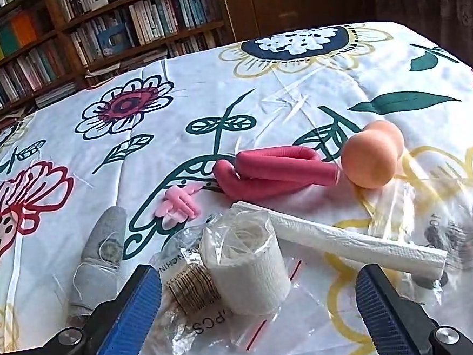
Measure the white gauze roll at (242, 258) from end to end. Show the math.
Actual span: about 5.4 cm
Edges: (227, 212), (261, 315)
Apparent span = sqrt((261 - 227)^2 + (315 - 212)^2) = 108 px
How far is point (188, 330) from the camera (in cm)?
16.1
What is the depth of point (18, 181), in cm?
33.2
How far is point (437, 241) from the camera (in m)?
0.176
